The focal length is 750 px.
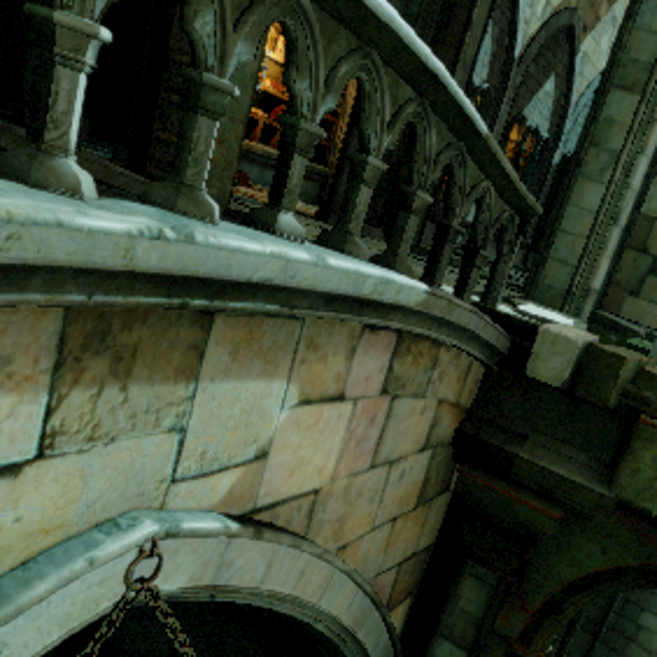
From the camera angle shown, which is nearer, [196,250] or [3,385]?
[3,385]

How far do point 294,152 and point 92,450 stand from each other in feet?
5.89

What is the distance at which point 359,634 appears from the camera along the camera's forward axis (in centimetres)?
639

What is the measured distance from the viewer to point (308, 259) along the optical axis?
3.70 metres

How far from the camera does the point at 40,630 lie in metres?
3.12

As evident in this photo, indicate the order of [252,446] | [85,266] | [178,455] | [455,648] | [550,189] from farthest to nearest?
[550,189] > [455,648] > [252,446] > [178,455] > [85,266]

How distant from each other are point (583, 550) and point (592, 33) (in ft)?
50.7

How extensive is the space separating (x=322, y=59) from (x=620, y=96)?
293 inches

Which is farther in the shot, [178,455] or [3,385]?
[178,455]

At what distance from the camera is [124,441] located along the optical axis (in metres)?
3.35

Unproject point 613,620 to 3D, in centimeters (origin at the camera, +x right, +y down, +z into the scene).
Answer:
(594, 608, 1419)

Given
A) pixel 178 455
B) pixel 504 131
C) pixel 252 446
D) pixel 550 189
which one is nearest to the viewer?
pixel 178 455

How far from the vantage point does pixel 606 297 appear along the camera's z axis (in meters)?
14.2

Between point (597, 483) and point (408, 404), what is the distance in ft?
6.37

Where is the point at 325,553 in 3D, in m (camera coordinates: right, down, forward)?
(-0.02, 1.57, 5.02)

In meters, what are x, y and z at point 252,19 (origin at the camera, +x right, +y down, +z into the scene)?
(-0.29, -1.26, 3.47)

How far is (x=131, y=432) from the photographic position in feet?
11.1

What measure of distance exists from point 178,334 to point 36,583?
3.87 ft

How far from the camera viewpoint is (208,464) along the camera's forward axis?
12.8 ft

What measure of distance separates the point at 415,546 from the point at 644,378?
9.04 ft

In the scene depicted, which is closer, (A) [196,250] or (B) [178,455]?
(A) [196,250]

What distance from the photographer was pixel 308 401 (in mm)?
4521

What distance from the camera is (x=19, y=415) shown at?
9.43 ft
